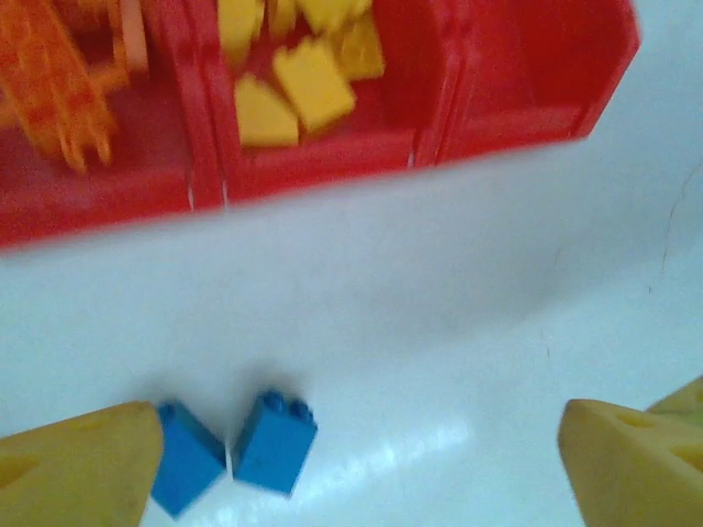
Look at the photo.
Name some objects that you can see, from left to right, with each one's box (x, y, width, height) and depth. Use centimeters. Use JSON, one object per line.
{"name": "red plastic bin", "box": [0, 0, 223, 247], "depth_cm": 23.1}
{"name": "orange plastic toy", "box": [0, 0, 148, 171], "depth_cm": 17.8}
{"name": "blue toy brick", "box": [152, 402, 74, 116], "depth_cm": 20.7}
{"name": "red plastic bin", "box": [183, 0, 456, 201], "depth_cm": 21.3}
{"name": "yellow toy brick", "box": [217, 0, 48, 67], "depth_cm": 21.9}
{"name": "blue toy brick", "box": [232, 391, 85, 103], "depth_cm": 22.0}
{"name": "yellow toy brick", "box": [235, 75, 64, 72], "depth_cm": 22.1}
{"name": "yellow toy brick", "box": [274, 40, 82, 93], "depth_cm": 22.9}
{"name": "yellow toy brick", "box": [330, 11, 56, 70], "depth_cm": 24.8}

